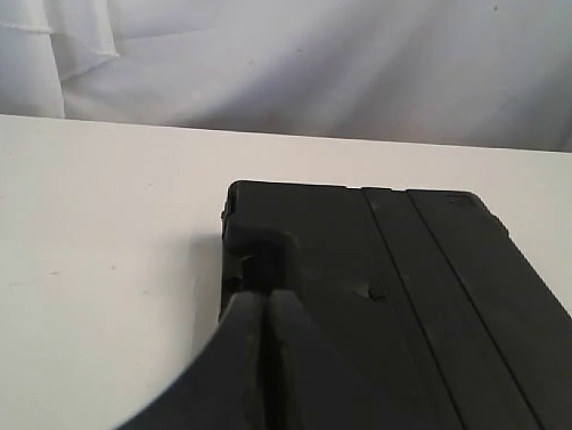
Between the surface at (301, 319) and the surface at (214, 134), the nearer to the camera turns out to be the surface at (301, 319).
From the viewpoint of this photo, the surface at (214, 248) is 46.9 cm away.
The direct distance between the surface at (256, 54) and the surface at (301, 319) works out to 78.5 cm.
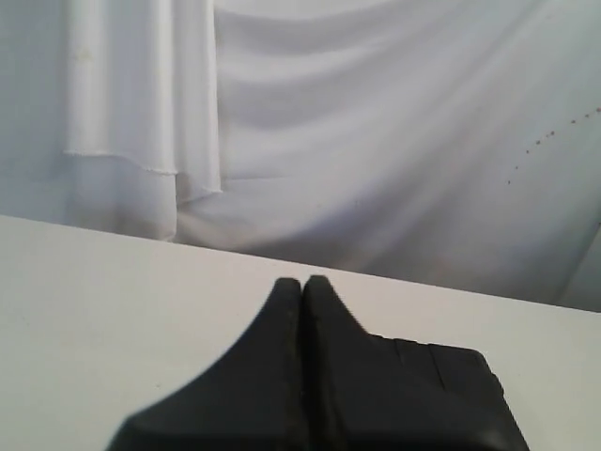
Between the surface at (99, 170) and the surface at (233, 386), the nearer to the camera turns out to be the surface at (233, 386).
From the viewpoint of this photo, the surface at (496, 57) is 79.8 cm away.
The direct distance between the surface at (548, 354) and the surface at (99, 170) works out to 82.3 cm.
